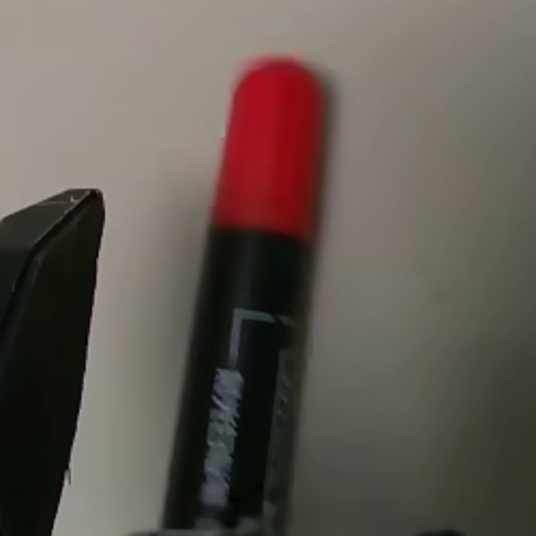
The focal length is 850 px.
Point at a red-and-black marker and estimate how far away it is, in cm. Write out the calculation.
Pixel: (230, 470)
Opposite edges: (200, 290), (302, 303)
Size in pixels = sqrt((302 - 200)^2 + (303 - 290)^2) = 103 px
Physical size: about 1.8 cm
Distance from the camera = focal length * physical size / size in pixels = 850 * 1.8 / 103 = 14.9 cm
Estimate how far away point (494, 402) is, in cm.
14.8
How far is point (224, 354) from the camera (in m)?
0.142
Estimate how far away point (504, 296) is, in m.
0.151
